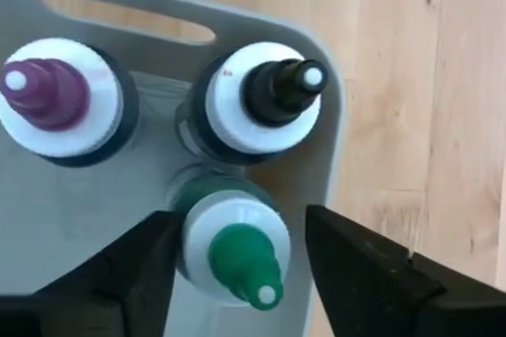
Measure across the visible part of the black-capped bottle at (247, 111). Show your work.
True span ≈ 3.5 cm
Opposite edges: (224, 163), (280, 43)
Apparent span = √((280 − 224)² + (163 − 43)²) = 132 px
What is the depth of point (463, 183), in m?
0.202
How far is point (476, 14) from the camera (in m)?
0.206
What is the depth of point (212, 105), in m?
0.088
